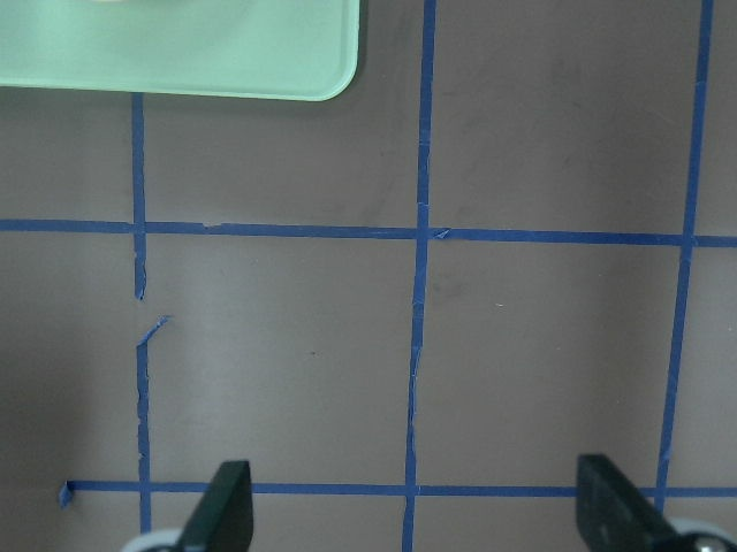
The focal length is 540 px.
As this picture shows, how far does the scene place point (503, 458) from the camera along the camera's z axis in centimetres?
50.5

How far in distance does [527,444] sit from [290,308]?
0.257 metres

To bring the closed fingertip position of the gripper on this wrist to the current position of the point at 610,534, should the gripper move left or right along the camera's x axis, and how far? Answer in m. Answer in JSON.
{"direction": "right", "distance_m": 0.044}

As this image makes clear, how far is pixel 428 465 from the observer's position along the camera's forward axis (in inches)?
19.83

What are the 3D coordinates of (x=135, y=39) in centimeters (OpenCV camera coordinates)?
(-19.5, -19.9, 44.3)

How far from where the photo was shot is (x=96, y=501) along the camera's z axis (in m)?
0.497

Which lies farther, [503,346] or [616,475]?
[503,346]

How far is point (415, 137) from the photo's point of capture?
462 millimetres

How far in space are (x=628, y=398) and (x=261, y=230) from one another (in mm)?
373

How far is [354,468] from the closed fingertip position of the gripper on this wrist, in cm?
36.3

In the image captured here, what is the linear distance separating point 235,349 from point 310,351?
6.7cm

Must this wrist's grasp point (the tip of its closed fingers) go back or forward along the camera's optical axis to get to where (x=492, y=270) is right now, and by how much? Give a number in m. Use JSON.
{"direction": "forward", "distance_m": 0.320}

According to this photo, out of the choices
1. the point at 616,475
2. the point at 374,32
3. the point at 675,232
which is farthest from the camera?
the point at 675,232

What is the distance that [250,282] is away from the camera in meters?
0.475

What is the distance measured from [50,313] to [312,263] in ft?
0.775

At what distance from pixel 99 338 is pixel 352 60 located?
0.329 meters

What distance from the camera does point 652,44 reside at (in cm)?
45.8

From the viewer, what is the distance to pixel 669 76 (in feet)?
1.516

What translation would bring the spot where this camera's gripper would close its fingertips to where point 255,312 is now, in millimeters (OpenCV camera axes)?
(-115, -27, 318)

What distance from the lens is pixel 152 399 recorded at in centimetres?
48.6

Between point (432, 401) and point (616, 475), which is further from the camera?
point (432, 401)

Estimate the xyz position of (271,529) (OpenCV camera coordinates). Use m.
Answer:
(-0.094, 0.240, 0.508)

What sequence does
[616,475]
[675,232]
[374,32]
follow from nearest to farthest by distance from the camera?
[616,475], [374,32], [675,232]

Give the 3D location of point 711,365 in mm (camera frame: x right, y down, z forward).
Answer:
(320, 82, 500)

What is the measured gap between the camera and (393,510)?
509 millimetres

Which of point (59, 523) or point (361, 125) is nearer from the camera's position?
point (361, 125)

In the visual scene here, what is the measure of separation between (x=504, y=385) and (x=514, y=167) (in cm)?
19.9
